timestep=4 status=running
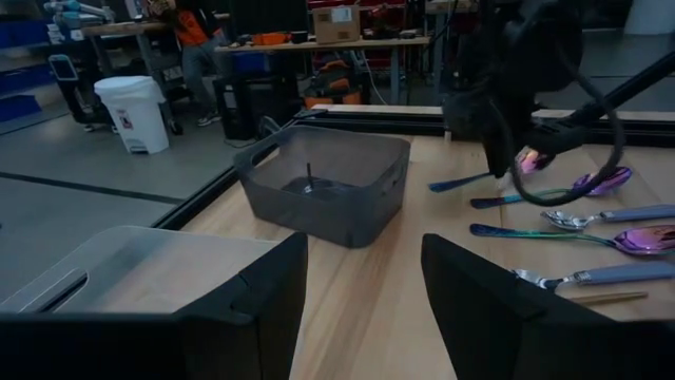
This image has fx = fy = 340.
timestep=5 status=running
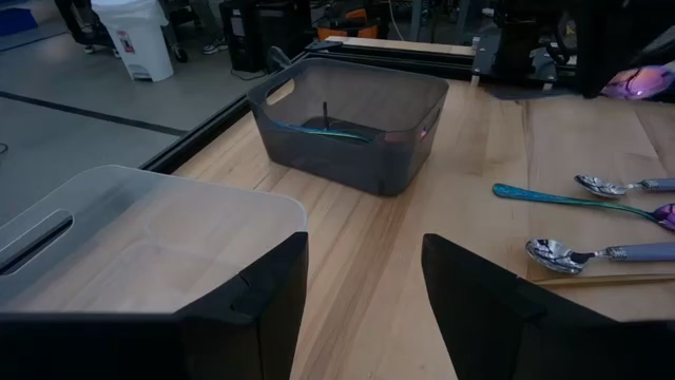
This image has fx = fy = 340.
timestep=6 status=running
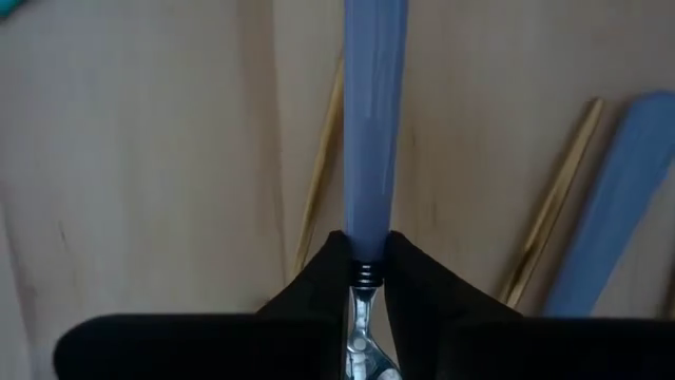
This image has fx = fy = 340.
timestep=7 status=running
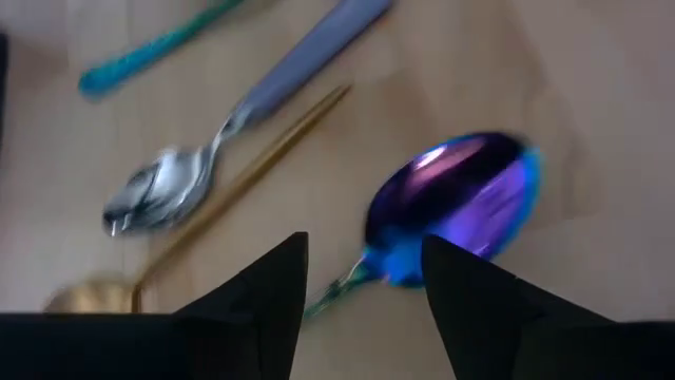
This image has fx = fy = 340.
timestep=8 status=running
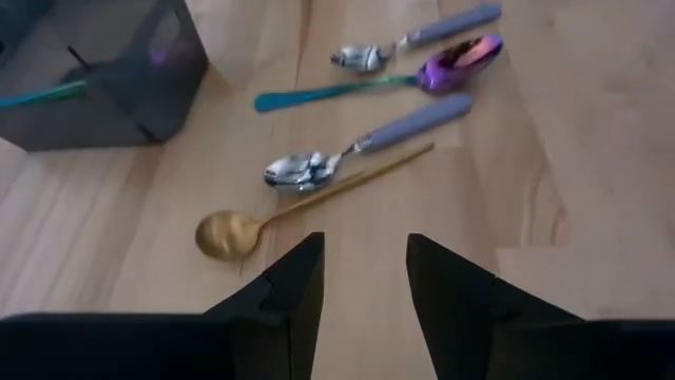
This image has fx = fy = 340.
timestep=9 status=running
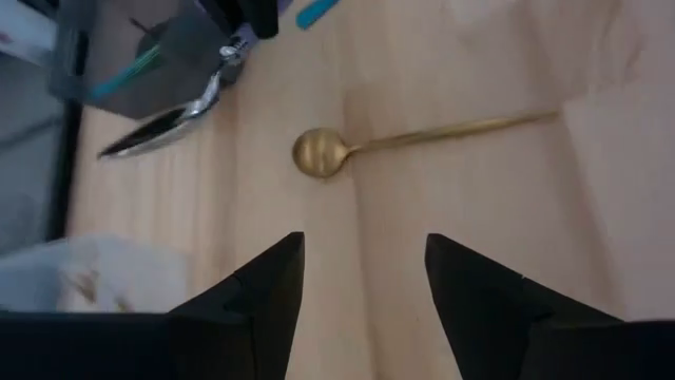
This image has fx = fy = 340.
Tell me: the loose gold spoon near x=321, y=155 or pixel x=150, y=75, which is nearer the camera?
The loose gold spoon near x=321, y=155, I think.
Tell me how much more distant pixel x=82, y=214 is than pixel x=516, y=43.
Pixel x=82, y=214 is farther by 0.18 m.
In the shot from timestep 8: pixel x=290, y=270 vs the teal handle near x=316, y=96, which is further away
I think the teal handle near x=316, y=96.
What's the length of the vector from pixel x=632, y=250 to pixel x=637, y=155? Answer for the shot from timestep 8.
Straight line: 0.07 m.
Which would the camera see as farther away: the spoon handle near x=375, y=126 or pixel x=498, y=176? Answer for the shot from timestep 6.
Pixel x=498, y=176 is more distant.
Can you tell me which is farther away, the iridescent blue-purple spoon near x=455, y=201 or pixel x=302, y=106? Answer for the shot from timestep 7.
Pixel x=302, y=106 is further away.
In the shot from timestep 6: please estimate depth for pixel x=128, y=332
Pixel x=128, y=332 sits about 0.03 m away.
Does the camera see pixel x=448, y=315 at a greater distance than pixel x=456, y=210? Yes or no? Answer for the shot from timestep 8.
no
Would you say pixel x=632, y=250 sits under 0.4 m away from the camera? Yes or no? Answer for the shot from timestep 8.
yes
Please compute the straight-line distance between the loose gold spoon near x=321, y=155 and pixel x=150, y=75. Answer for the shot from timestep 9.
About 0.19 m.
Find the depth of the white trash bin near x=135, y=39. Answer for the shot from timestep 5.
About 2.61 m from the camera.
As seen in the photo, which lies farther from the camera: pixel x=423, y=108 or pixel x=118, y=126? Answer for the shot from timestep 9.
I'd go with pixel x=118, y=126.
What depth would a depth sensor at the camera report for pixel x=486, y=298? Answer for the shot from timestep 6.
The camera is 0.07 m from pixel x=486, y=298.
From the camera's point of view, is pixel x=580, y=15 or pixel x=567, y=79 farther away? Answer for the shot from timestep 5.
Pixel x=567, y=79 is deeper.
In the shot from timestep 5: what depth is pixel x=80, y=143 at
Maybe 2.09 m.
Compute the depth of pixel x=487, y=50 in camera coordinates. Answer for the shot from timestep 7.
It's about 0.13 m away.
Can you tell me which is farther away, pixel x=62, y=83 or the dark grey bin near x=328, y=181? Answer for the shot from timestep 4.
The more distant is pixel x=62, y=83.
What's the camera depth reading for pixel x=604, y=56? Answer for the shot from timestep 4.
Depth: 3.22 m.
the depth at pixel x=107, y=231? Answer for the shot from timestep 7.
Maybe 0.16 m.
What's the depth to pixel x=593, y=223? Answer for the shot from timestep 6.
The camera is 0.12 m from pixel x=593, y=223.
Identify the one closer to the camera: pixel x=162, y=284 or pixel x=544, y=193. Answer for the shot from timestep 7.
Looks like pixel x=544, y=193.
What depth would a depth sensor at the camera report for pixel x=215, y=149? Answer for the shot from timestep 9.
About 0.33 m.
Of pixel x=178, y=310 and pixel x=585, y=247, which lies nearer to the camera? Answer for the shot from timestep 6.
Pretty sure it's pixel x=585, y=247.
